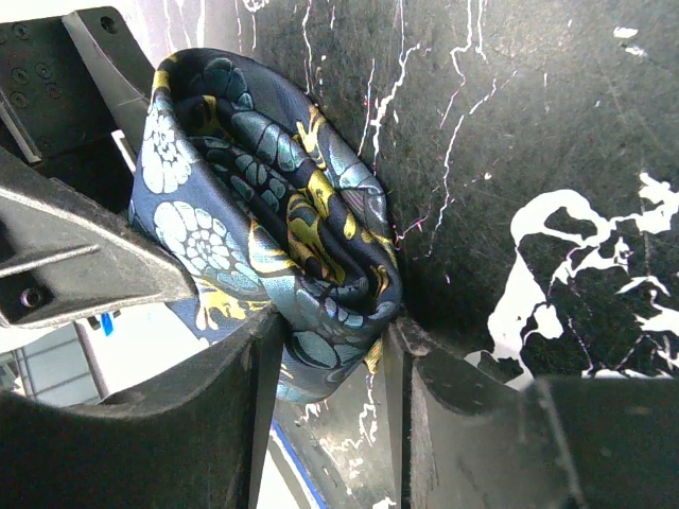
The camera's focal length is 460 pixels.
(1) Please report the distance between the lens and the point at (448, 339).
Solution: About 13.5 centimeters.
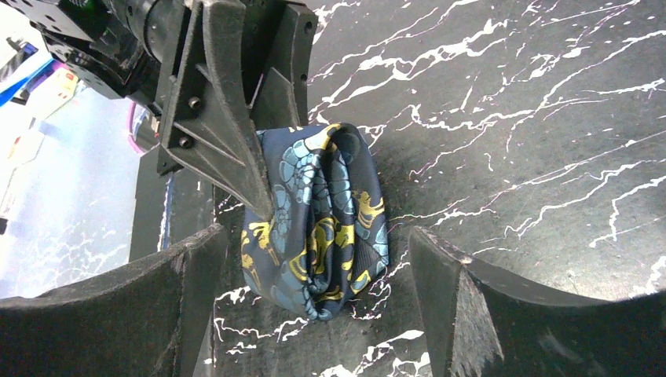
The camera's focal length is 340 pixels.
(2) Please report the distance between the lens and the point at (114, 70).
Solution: About 32.3 centimeters.
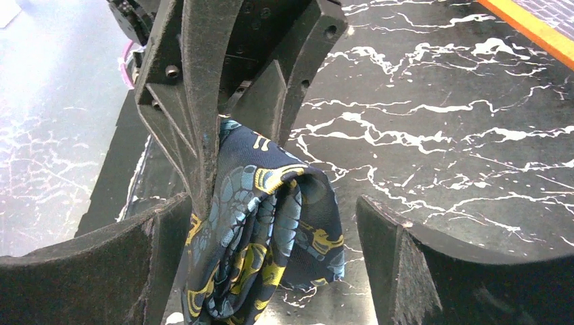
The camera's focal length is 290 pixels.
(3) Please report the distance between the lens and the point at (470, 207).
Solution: About 27.1 centimeters.
